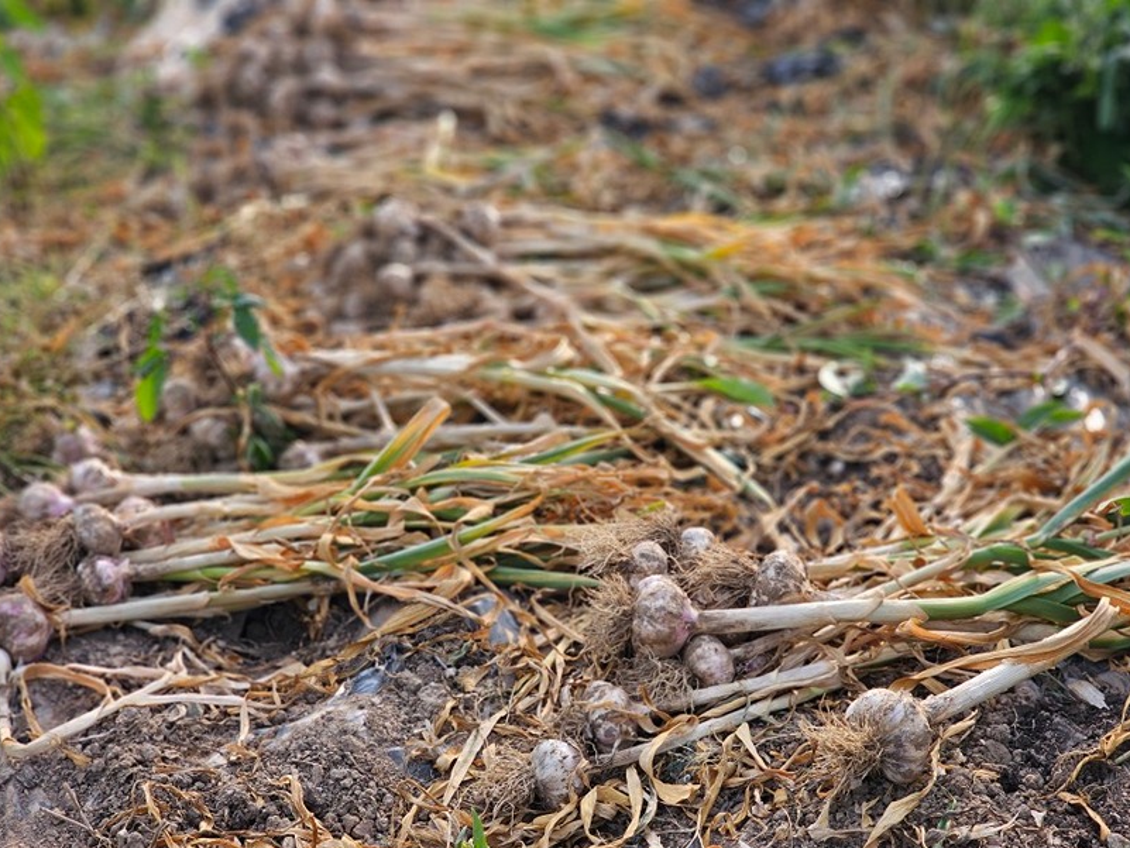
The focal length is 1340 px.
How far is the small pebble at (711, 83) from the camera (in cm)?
511.3
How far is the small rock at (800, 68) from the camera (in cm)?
510.9
